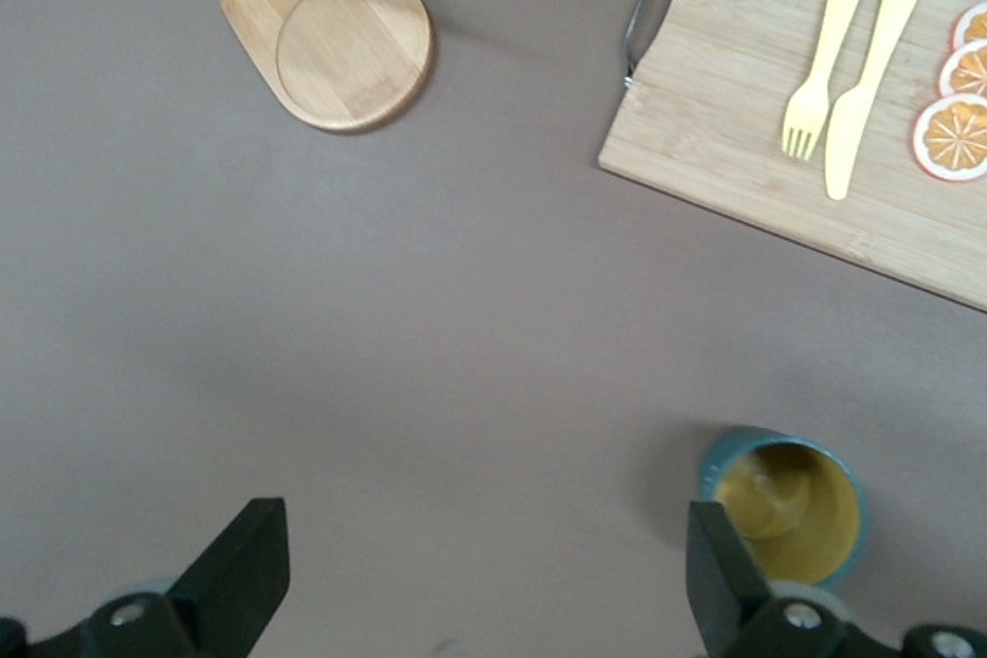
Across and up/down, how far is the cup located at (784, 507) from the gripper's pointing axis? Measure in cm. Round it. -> right by 17 cm / down by 10 cm
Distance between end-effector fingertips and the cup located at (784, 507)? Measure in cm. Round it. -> ~33 cm
